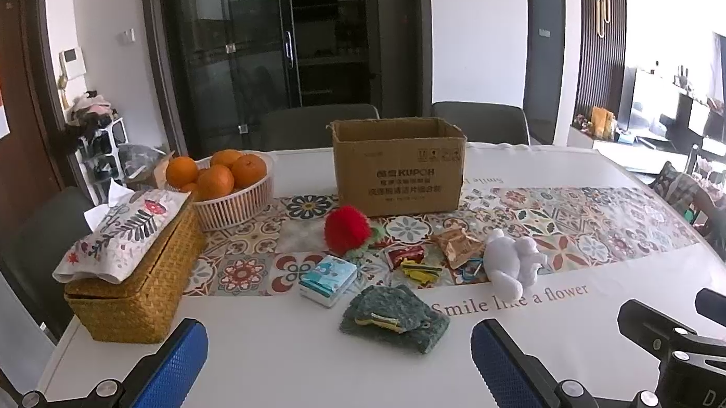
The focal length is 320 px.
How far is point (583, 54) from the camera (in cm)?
192.2
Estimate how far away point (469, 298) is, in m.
0.417
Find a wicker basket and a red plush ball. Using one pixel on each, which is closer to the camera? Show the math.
Wicker basket: pixel (135, 310), depth ≈ 34.1 cm
Red plush ball: pixel (347, 225), depth ≈ 48.2 cm
Depths: 34.1 < 48.2
Closer: wicker basket
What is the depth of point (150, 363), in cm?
7.8
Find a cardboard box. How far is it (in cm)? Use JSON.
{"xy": [393, 167], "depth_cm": 53.4}
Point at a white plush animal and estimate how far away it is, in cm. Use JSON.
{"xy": [511, 263], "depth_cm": 40.4}
